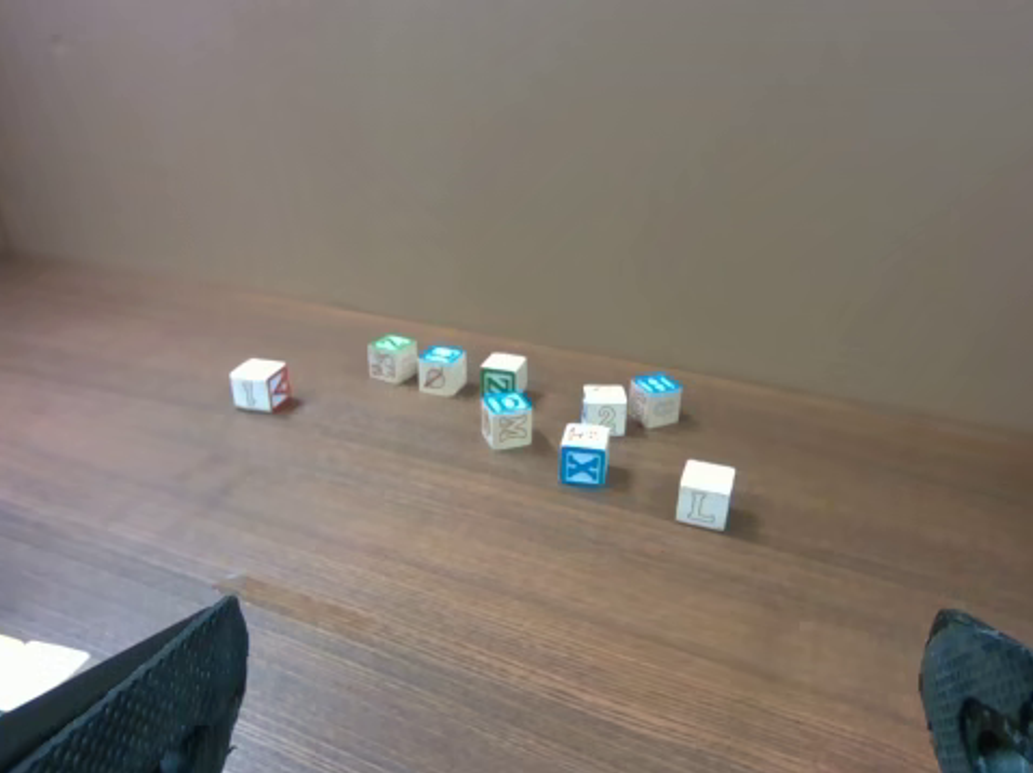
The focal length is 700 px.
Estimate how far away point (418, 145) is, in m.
0.647
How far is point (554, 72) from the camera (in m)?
0.580
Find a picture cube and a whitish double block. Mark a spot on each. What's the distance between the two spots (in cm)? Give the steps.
Picture cube: pixel (705, 484), depth ~ 42.4 cm
Whitish double block: pixel (508, 411), depth ~ 49.2 cm
Difference across the image ~ 13.3 cm
Depth difference = 49.2 - 42.4 = 6.8 cm
Total distance = sqrt(difference across the image**2 + depth difference**2) = sqrt(13.3**2 + 6.8**2) = 14.9 cm
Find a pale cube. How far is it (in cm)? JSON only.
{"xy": [604, 398], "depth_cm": 52.3}
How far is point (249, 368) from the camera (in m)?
0.534
